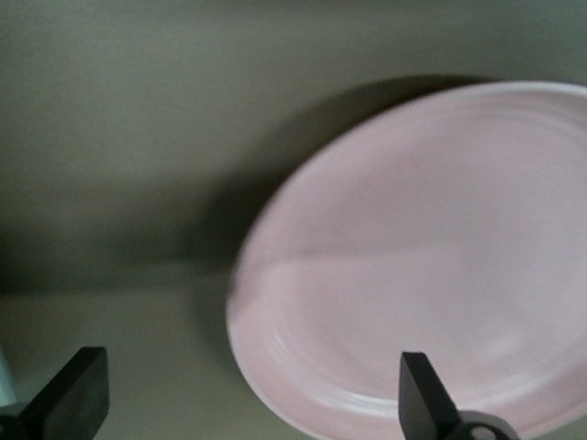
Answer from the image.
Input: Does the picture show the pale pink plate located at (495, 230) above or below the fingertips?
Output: The pale pink plate located at (495, 230) appears above the fingertips in the picture.
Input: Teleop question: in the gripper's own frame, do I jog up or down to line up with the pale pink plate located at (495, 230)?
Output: It's up in the gripper's frame.
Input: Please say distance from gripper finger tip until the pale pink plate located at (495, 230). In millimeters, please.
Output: The gap is 119 millimeters.
